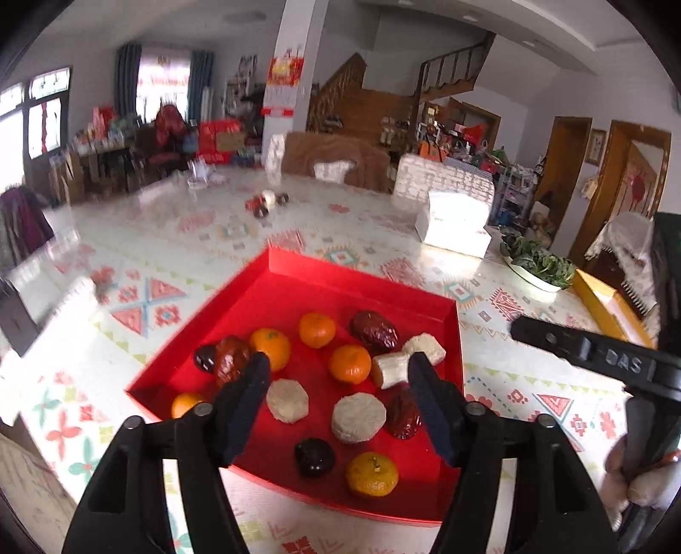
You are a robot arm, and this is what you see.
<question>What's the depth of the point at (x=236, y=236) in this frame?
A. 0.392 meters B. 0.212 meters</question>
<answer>A.</answer>
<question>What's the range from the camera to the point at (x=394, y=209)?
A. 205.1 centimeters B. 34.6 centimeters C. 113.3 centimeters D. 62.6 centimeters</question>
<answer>D.</answer>
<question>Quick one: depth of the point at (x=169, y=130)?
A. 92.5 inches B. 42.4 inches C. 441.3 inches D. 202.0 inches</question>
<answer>A.</answer>
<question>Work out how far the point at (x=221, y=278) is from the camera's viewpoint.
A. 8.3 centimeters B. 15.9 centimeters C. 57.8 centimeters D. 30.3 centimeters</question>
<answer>D.</answer>
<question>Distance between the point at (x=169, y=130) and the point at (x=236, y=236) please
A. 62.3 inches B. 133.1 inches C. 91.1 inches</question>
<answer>B.</answer>
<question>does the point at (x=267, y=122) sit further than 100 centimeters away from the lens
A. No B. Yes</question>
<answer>B.</answer>
